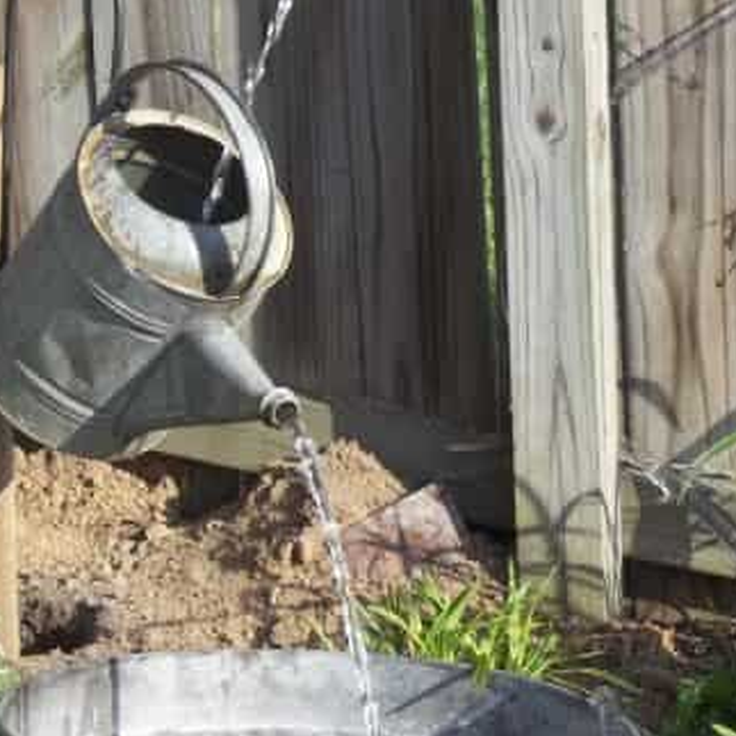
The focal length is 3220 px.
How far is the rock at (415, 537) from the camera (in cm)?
431.2
